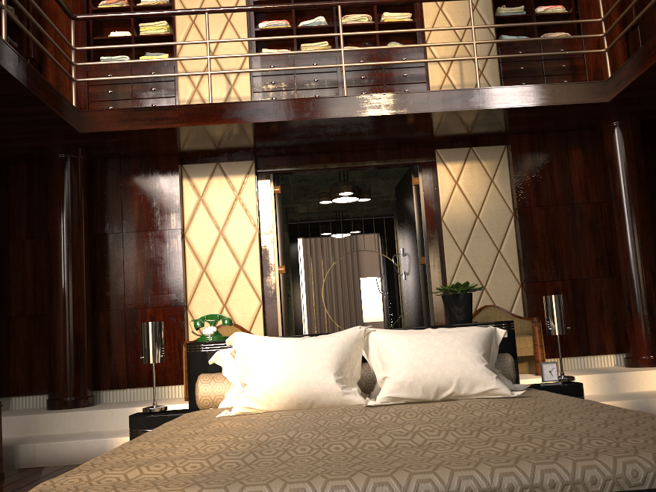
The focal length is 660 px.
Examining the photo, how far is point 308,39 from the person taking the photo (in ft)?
19.7

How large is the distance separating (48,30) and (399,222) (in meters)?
3.48

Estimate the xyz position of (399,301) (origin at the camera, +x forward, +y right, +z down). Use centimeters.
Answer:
(722, 78, 61)

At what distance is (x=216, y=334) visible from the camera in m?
3.11

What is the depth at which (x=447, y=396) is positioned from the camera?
7.47 feet

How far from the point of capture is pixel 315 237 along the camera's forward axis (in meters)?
7.32

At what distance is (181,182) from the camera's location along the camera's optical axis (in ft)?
17.9

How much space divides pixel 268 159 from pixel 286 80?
2.25ft

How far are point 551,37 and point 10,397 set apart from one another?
490cm

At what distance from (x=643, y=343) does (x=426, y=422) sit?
3.67m

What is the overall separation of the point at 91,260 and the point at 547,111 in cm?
368

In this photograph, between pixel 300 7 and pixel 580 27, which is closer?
pixel 300 7

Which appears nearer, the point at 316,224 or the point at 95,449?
the point at 95,449

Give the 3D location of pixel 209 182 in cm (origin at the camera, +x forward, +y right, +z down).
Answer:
(545, -97, -52)

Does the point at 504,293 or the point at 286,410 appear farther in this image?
the point at 504,293

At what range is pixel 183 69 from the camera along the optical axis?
5.58 meters

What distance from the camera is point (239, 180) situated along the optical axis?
17.8ft

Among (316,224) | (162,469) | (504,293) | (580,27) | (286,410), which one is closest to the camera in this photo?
(162,469)

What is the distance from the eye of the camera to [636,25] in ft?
18.1

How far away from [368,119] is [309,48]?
1.32m

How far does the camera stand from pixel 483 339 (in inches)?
95.2

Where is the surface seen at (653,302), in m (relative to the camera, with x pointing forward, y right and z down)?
(4.83, 2.40, 0.42)

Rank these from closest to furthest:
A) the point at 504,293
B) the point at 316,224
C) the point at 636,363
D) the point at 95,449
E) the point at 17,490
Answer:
1. the point at 17,490
2. the point at 95,449
3. the point at 636,363
4. the point at 504,293
5. the point at 316,224
